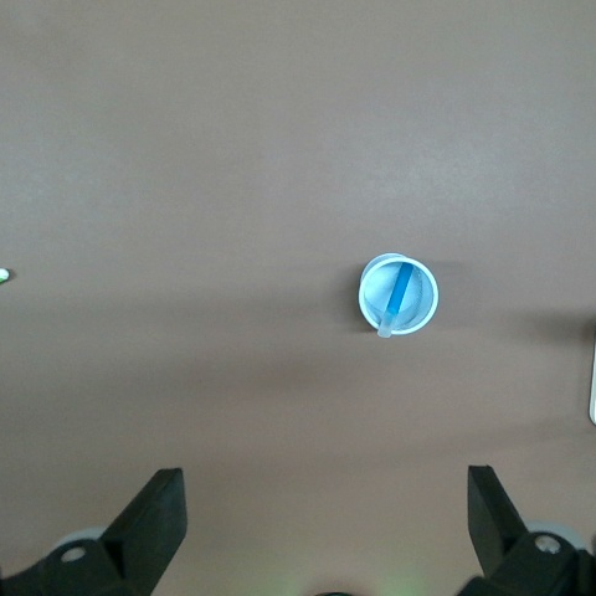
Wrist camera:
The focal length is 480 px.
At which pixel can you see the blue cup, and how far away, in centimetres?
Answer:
[420, 312], 57.7 centimeters
